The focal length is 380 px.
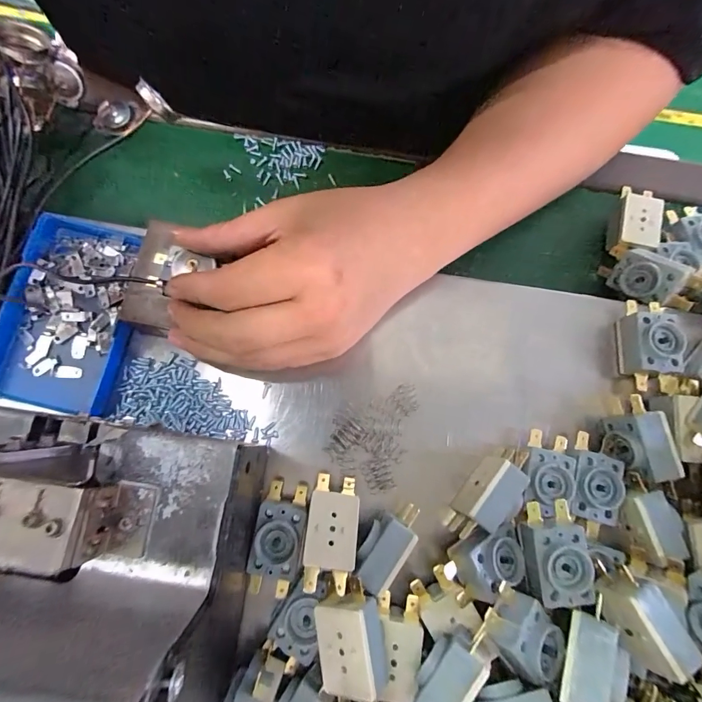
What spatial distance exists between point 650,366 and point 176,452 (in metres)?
0.264

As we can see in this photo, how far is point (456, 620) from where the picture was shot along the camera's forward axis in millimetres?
188

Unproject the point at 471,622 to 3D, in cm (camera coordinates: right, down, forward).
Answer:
(6.0, 13.6, 18.7)

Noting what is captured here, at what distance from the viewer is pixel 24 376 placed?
21.4 cm

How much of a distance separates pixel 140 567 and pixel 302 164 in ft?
0.915

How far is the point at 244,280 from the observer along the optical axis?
0.551ft

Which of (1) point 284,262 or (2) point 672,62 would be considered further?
(2) point 672,62

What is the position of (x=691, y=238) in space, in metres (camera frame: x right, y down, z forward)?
(0.240, -0.079, 0.290)

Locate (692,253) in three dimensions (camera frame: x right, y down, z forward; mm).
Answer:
(240, -68, 288)

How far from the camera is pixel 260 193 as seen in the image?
0.939 ft

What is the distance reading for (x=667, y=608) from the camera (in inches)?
7.12

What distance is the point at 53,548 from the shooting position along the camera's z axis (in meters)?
0.109

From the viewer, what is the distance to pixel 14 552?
10.7 centimetres

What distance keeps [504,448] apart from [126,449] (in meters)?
0.205

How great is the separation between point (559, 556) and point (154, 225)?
0.281 m

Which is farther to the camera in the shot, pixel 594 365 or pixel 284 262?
pixel 594 365

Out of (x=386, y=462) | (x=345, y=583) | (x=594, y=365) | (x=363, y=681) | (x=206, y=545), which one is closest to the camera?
(x=206, y=545)

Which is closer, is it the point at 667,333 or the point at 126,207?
the point at 667,333

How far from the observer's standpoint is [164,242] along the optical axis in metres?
0.220

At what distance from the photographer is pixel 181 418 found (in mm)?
216

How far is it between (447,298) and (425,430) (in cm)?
8.6

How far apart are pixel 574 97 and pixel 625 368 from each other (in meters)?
0.166

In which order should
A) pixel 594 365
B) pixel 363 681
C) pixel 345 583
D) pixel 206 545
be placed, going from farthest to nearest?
pixel 594 365, pixel 345 583, pixel 363 681, pixel 206 545
